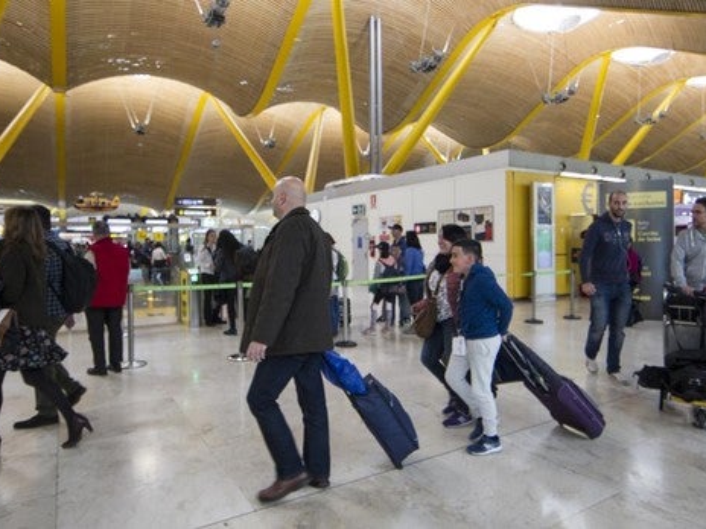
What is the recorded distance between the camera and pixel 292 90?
77.4 ft

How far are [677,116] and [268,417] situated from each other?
37357 mm

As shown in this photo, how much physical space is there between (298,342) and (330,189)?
1555 centimetres

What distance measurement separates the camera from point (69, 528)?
2.44 meters

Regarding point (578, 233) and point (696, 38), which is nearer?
point (578, 233)

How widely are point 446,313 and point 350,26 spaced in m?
17.8

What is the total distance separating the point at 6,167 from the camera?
3883 centimetres

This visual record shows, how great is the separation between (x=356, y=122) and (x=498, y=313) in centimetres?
2575

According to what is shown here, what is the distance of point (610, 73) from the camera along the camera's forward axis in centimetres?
2682

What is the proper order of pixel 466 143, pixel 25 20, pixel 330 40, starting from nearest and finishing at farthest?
pixel 25 20 → pixel 330 40 → pixel 466 143

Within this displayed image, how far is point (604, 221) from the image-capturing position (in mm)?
4817

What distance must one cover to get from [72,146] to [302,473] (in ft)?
130

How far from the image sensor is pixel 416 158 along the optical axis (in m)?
46.8

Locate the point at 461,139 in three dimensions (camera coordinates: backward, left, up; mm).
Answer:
(-32698, -6816, 7860)

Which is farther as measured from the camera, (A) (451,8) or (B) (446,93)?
(B) (446,93)

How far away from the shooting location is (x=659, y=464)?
2995mm

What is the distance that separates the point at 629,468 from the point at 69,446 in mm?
3482

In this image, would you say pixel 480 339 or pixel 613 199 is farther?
pixel 613 199

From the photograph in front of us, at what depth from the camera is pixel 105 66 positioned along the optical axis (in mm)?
19966

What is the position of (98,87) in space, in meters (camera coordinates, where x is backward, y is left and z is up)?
(-29.47, 14.34, 9.98)

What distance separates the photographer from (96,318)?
551cm

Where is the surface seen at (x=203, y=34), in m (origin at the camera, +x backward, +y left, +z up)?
(-18.50, 5.30, 8.15)

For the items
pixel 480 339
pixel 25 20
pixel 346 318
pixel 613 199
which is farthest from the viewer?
pixel 25 20
